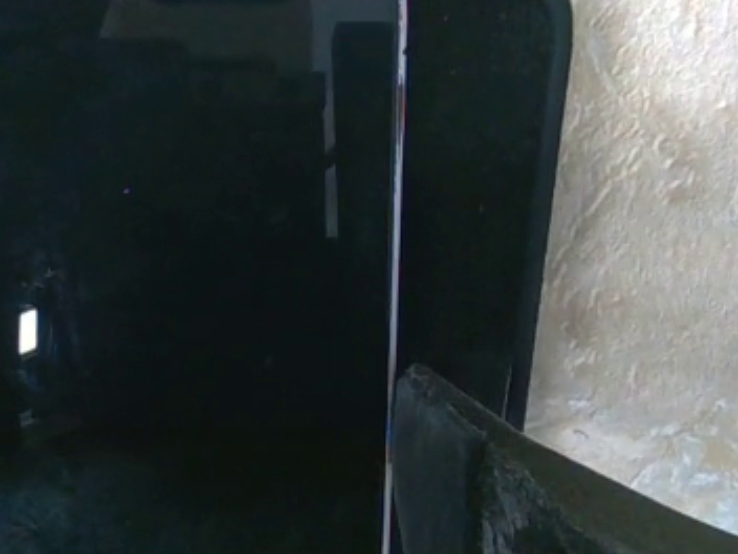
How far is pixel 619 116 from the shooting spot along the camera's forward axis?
0.491ft

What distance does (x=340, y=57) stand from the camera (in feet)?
0.410

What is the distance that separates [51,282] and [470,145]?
0.223 ft

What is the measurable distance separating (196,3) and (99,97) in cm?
1.8

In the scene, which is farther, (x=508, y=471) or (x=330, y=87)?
(x=330, y=87)

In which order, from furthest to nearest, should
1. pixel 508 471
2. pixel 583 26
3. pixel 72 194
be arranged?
pixel 583 26 > pixel 72 194 > pixel 508 471

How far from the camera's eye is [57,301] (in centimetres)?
13.0

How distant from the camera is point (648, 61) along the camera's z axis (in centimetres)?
14.6

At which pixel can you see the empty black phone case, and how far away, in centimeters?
[479, 131], 14.7 centimeters

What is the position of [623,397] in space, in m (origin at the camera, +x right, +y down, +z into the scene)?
(0.043, 0.021, 0.168)

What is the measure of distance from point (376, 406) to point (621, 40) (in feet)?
0.215

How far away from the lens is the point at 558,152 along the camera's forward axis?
0.150 m

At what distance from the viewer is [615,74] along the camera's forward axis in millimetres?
147

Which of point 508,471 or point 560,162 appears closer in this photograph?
point 508,471

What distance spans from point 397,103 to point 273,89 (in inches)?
0.68

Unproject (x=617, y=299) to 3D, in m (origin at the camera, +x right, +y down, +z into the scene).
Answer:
(0.040, 0.004, 0.162)

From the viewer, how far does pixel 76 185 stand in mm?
125

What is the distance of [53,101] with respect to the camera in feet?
0.394
